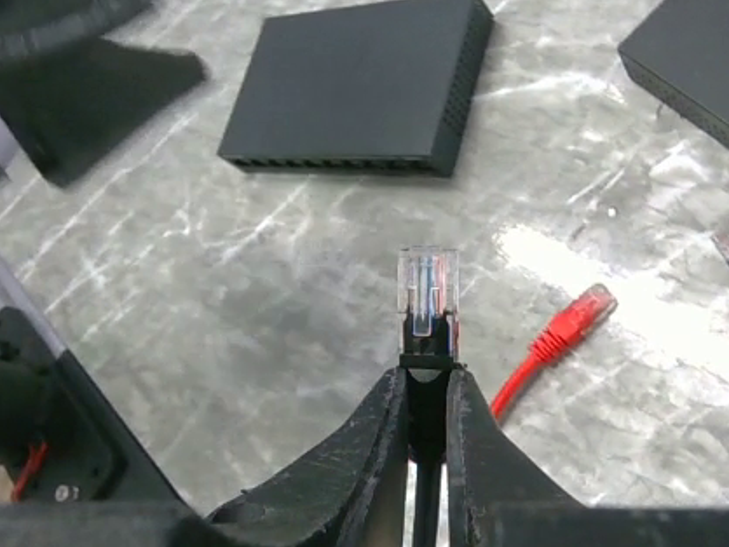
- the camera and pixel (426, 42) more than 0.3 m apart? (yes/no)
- yes
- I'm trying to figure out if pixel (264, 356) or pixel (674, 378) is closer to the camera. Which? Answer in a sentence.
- Of pixel (264, 356) and pixel (674, 378), the shallower in depth is pixel (674, 378).
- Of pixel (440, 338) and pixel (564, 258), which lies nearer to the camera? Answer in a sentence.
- Comparing pixel (440, 338) with pixel (564, 258), the nearer to the camera is pixel (440, 338).
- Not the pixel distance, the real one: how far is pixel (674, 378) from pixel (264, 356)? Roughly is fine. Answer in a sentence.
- The direct distance between pixel (674, 378) and pixel (264, 356) works out to 0.23 m.
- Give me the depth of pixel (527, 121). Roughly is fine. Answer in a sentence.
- Pixel (527, 121) has a depth from the camera of 0.35 m.
